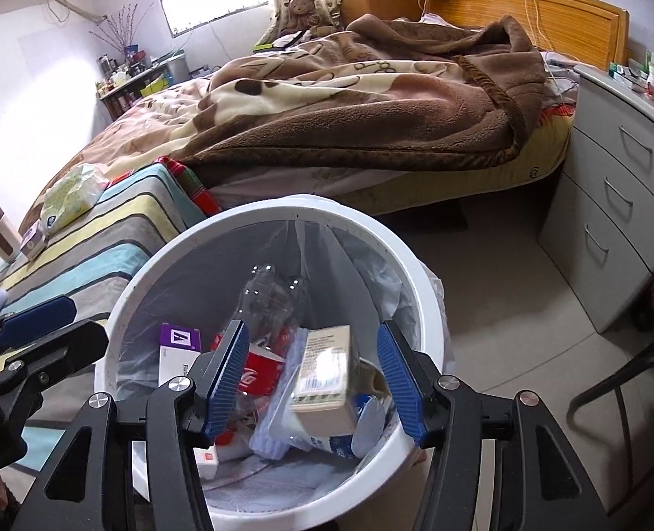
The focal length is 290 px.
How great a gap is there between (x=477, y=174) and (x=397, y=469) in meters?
0.597

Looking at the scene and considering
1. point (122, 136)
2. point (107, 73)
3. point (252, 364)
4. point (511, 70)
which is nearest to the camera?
point (252, 364)

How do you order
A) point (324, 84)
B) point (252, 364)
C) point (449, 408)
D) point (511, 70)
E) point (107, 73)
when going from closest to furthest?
1. point (449, 408)
2. point (252, 364)
3. point (511, 70)
4. point (324, 84)
5. point (107, 73)

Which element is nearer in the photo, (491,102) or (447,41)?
(491,102)

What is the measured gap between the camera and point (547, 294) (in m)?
0.635

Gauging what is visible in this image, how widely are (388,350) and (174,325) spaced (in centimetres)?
20.1

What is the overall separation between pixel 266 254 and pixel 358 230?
9.0 centimetres

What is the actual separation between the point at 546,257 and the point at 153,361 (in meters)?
0.977

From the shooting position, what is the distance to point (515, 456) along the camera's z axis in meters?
0.050

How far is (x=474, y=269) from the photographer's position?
29.07 inches

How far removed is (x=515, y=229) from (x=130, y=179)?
3.374ft

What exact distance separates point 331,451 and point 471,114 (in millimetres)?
567

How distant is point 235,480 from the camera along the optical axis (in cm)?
15.0

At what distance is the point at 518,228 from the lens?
31.28 inches

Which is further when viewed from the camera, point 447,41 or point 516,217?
point 516,217

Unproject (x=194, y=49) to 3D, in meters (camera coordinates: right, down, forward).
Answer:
(-1.140, -1.903, 1.810)

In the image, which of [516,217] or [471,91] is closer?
[471,91]

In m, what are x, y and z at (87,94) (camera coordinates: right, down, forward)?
(-1.867, -1.347, 1.370)

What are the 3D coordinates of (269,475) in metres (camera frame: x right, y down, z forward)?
(-0.039, 0.153, 0.166)

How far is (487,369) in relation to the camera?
562 millimetres

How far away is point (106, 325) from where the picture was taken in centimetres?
18.8

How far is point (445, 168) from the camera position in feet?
1.475

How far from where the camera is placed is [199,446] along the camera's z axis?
62mm
